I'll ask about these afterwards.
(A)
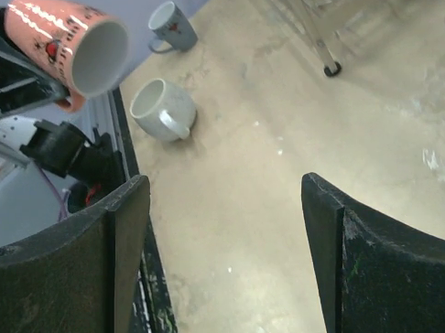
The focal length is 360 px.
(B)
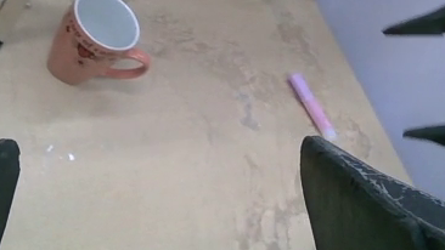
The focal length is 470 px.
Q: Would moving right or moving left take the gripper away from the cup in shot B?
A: right
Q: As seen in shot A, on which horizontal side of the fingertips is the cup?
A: left
